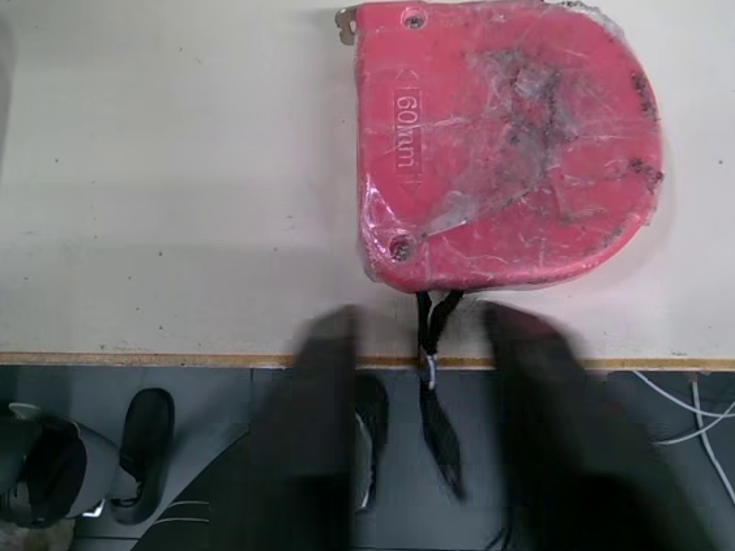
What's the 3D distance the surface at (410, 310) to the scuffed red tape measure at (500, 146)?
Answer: 1.4 in
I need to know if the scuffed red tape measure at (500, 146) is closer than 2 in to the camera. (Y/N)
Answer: N
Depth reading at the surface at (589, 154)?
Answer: 3.8 in
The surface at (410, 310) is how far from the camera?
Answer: 4.1 in
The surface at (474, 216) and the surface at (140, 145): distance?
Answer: 3.0 in
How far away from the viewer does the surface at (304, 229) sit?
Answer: 4.3 in
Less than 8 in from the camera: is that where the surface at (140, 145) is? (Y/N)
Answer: Y
